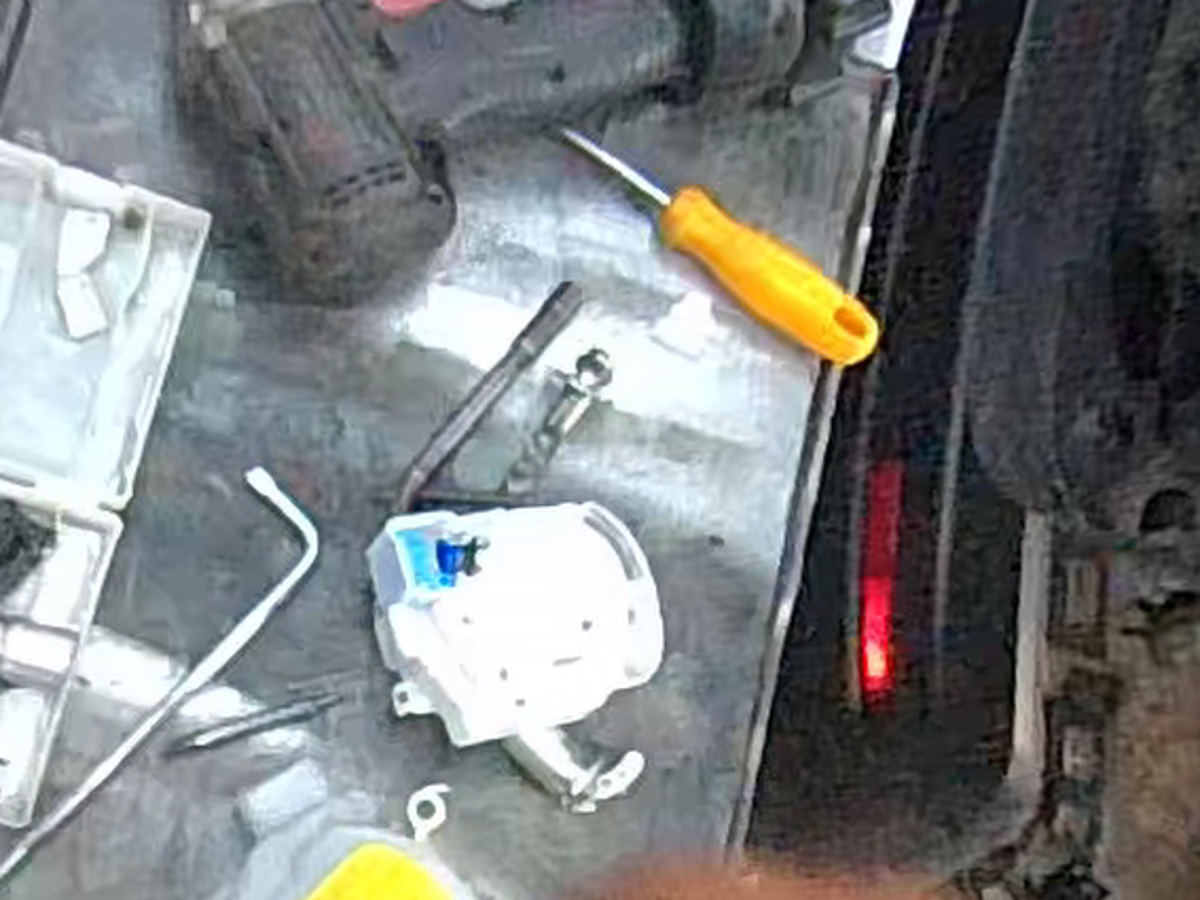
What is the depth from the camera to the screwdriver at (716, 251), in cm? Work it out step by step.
Opposite edges: (562, 134), (873, 355)
Real span across the line of sight ~ 14.3 cm
Apparent span = sqrt((873 - 562)**2 + (355 - 134)**2) = 382 px
Focal length ~ 1480 px
Distance = focal length * real span / apparent span = 1480 * 14.3 / 382 = 55.4 cm
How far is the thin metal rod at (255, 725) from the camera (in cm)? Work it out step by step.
Opposite edges: (168, 749), (345, 699)
Real span across the line of sight ~ 6.4 cm
Apparent span = sqrt((345 - 168)**2 + (749 - 699)**2) = 184 px
Distance = focal length * real span / apparent span = 1480 * 6.4 / 184 = 51.5 cm
